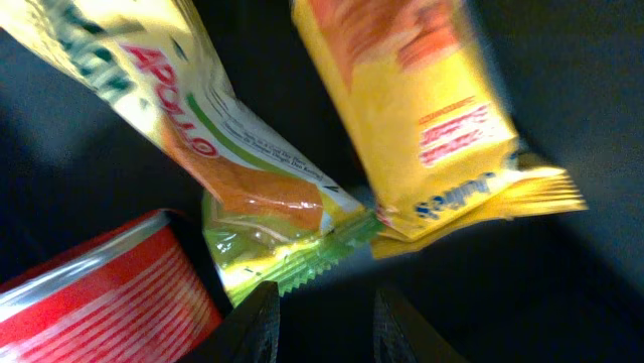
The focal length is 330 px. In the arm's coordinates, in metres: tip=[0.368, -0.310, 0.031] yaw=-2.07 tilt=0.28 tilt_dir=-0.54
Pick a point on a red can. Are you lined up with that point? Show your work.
Red can: pixel (113, 304)
Spot straight below the gripper: (321, 253)
Offset right in the image ≈ -0.051 m
Offset up in the image ≈ 0.006 m, after correcting for the viewing angle (in raw pixels, the point is below the landing spot)
Image right, in the arm's axes = (cos(yaw), sin(yaw)) = (cos(-2.07), sin(-2.07)) = (-0.479, -0.878)
Image up, in the arm's axes = (-sin(yaw), cos(yaw)) = (0.878, -0.479)
Move = offset right × image right + offset up × image up = -0.051 × (-0.479, -0.878) + 0.006 × (0.878, -0.479) = (0.030, 0.042) m
Goal = tip + move = (0.368, -0.310) + (0.030, 0.042) = (0.398, -0.268) m
Length of the move = √(0.030² + 0.042²) = 0.052 m
Lined up (within 0.02 m)? 0.052 ≥ 0.02, so no
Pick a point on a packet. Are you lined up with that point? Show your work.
Packet: pixel (133, 46)
Spot straight below the gripper: (321, 253)
Offset right in the image ≈ -0.047 m
Offset up in the image ≈ 0.068 m
Image right, in the arm's axes = (cos(yaw), sin(yaw)) = (cos(-2.07), sin(-2.07)) = (-0.479, -0.878)
Image up, in the arm's axes = (-sin(yaw), cos(yaw)) = (0.878, -0.479)
Move = offset right × image right + offset up × image up = -0.047 × (-0.479, -0.878) + 0.068 × (0.878, -0.479) = (0.082, 0.009) m
Goal = tip + move = (0.368, -0.310) + (0.082, 0.009) = (0.450, -0.301) m
Length of the move = √(0.082² + 0.009²) = 0.082 m
Lined up (within 0.02 m)? 0.082 ≥ 0.02, so no
